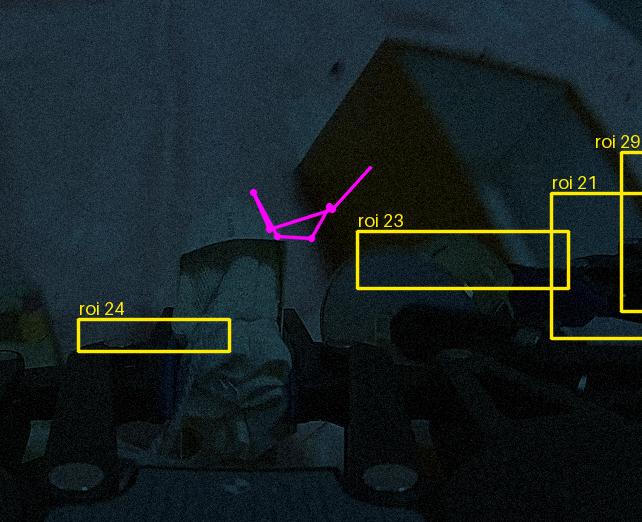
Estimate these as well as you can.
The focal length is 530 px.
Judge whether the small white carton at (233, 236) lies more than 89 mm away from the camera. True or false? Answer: True
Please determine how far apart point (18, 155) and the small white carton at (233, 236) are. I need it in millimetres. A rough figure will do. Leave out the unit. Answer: 137
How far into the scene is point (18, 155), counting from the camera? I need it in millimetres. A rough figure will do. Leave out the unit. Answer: 203
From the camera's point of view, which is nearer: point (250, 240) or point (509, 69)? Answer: point (250, 240)
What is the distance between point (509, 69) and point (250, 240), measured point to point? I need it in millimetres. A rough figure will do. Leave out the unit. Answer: 278
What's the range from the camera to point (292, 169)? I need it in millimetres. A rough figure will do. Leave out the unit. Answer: 326
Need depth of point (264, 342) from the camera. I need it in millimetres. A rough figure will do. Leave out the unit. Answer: 115
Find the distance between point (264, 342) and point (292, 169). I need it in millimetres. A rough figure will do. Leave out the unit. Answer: 223
